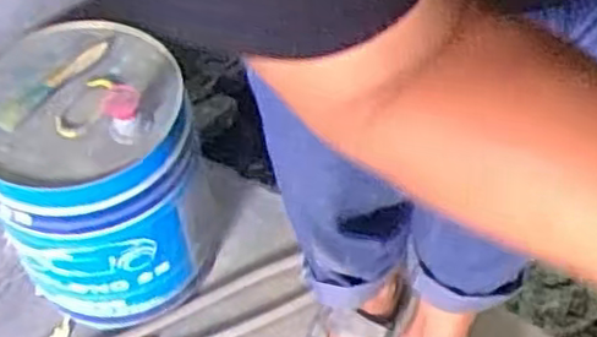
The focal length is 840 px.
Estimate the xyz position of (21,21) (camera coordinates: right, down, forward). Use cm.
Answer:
(-34.5, -18.4, 107.2)

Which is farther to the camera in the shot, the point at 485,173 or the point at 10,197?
the point at 10,197

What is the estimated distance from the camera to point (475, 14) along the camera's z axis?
0.35 metres

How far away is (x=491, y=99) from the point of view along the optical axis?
32.2 centimetres

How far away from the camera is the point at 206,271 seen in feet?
4.19

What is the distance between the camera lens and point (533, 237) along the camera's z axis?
1.059 ft

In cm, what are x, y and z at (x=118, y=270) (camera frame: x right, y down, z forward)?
(-22.7, 12.8, 108.9)

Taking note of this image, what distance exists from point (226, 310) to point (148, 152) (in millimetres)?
354

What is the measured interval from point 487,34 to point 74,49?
2.781 ft

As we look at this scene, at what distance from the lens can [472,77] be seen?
328 millimetres

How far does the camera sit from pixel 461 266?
91.1cm

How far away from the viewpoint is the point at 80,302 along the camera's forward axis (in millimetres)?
1155

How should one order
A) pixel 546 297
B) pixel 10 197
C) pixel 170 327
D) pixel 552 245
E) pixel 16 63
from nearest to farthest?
pixel 552 245, pixel 10 197, pixel 16 63, pixel 170 327, pixel 546 297

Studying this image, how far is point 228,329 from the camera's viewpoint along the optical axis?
47.66 inches

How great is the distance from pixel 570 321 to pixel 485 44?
3.938ft

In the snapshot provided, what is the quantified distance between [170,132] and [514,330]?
1.801ft

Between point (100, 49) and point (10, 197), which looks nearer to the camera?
point (10, 197)

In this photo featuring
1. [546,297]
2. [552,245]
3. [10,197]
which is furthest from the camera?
[546,297]

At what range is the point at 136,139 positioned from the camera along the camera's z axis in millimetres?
982

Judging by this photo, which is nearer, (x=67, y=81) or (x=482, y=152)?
(x=482, y=152)

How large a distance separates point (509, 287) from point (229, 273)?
496 millimetres

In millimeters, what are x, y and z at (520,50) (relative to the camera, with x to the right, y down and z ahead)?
(89, -47, 332)

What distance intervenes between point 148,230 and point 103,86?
7.29 inches
